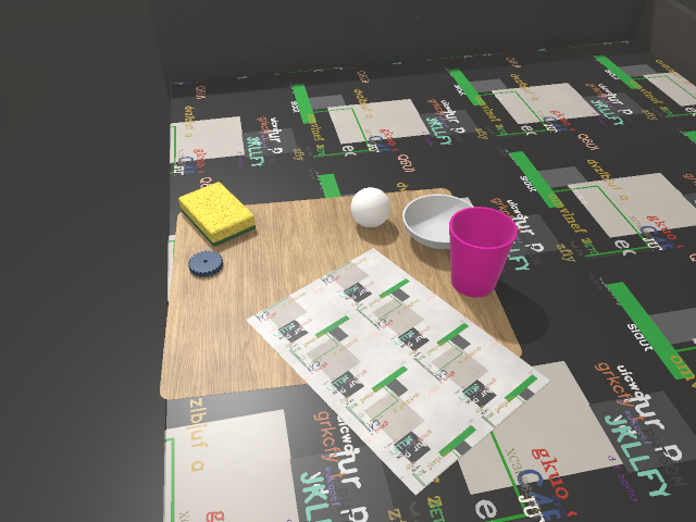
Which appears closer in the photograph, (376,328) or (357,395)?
(357,395)

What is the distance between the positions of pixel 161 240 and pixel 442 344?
157.3 centimetres

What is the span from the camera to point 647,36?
1341 millimetres

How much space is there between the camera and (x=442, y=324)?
2.483 feet

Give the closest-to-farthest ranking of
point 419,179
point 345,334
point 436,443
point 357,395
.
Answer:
point 436,443
point 357,395
point 345,334
point 419,179

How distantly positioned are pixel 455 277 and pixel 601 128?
0.514 metres

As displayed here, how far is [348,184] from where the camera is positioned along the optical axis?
97.9 cm

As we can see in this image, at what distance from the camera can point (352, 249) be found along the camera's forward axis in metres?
0.862

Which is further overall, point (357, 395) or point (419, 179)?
point (419, 179)

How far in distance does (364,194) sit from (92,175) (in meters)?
1.855

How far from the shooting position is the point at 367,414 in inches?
26.04

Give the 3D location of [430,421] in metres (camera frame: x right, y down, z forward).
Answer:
(0.087, 0.169, 0.655)

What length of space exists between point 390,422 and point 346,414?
0.157 feet

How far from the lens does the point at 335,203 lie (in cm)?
94.0

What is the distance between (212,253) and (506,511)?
488 mm

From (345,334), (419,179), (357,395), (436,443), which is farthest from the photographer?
(419,179)

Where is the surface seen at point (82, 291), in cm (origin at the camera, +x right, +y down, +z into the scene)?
(-82.6, 9.6, 192.8)

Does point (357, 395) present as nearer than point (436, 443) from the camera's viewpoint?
No

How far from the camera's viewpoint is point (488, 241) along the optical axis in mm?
800

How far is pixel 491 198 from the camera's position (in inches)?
37.38

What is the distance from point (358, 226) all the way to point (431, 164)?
0.202m

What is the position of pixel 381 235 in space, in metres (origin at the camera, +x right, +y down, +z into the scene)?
(0.047, -0.036, 0.884)

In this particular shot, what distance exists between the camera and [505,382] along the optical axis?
0.692m
